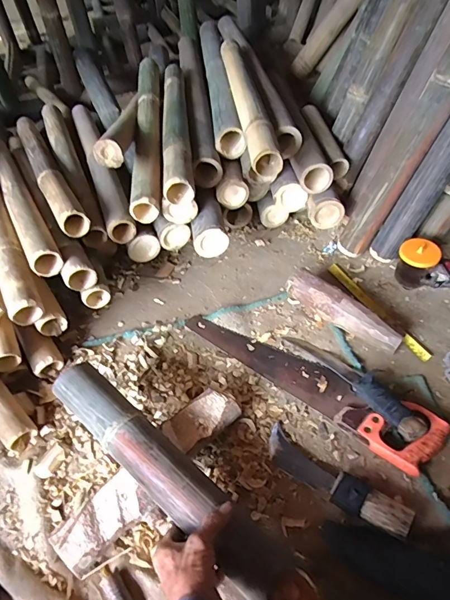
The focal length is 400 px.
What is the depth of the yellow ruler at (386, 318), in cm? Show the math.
Endpoints: (330, 265), (429, 360)
True span: about 29.0 cm
Span in pixels = sqrt((429 - 330)^2 + (360 - 265)^2) = 137 px
Distance from the camera = focal length * true span / span in pixels = 400 * 29.0 / 137 = 84.7 cm
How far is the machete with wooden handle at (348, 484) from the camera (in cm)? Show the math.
Endpoints: (269, 439), (409, 531)
True span: about 25.8 cm
Span in pixels = sqrt((409 - 269)^2 + (531 - 439)^2) = 168 px
Distance from the camera = focal length * true span / span in pixels = 400 * 25.8 / 168 = 61.4 cm
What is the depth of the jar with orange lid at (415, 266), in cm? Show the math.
Endpoints: (416, 237), (416, 288)
True span: about 10.8 cm
Span in pixels = 288 - 237 = 51 px
Distance from the camera = focal length * true span / span in pixels = 400 * 10.8 / 51 = 84.7 cm
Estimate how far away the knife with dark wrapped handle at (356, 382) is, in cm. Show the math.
Endpoints: (298, 338), (419, 438)
True span: about 28.3 cm
Span in pixels = sqrt((419 - 298)^2 + (438 - 338)^2) = 157 px
Distance from the camera = focal length * true span / span in pixels = 400 * 28.3 / 157 = 72.1 cm
